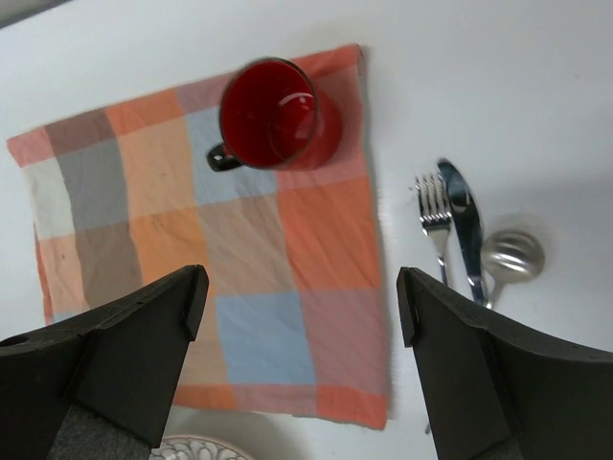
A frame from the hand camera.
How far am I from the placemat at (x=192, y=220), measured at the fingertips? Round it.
31 centimetres
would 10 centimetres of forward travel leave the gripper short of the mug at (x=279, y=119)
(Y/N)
Y
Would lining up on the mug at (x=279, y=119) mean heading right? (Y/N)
N
